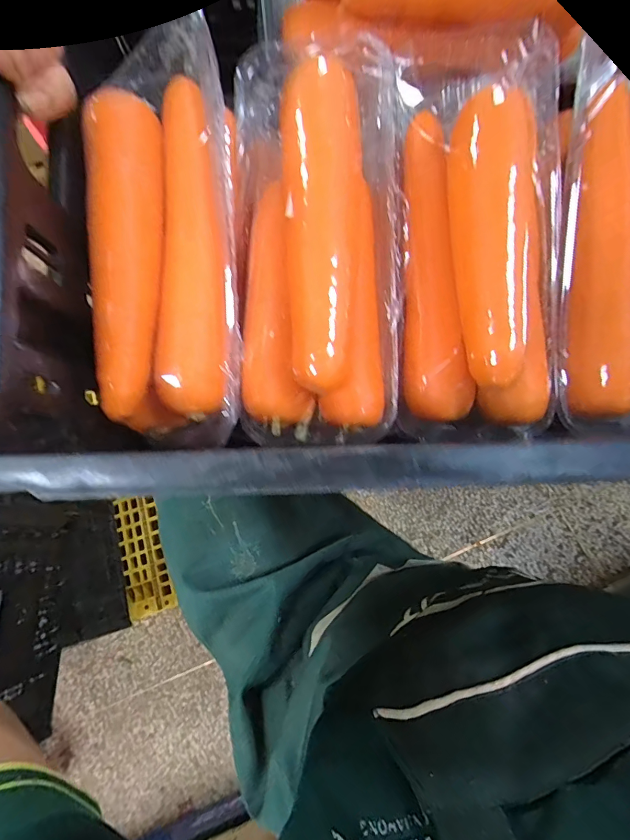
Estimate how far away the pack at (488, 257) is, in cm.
22.4
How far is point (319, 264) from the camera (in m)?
0.19
